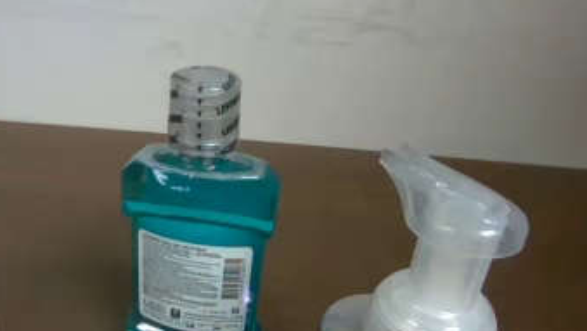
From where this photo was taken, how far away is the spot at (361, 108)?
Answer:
approx. 62.6 centimetres
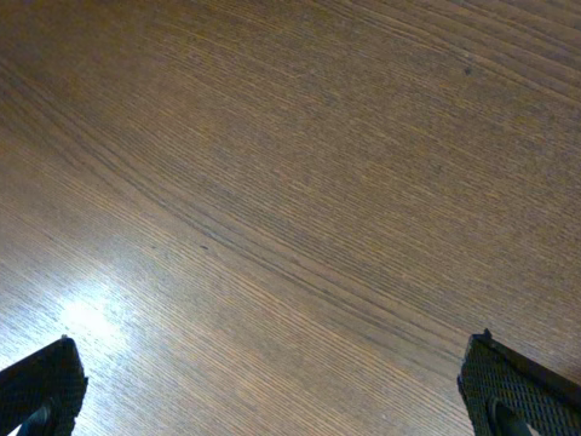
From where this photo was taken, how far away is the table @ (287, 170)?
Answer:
approx. 25.3 centimetres
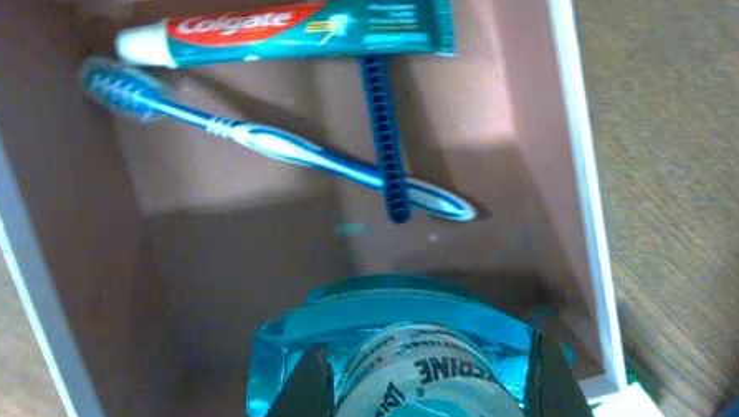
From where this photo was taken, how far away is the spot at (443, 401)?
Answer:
approx. 7.6 centimetres
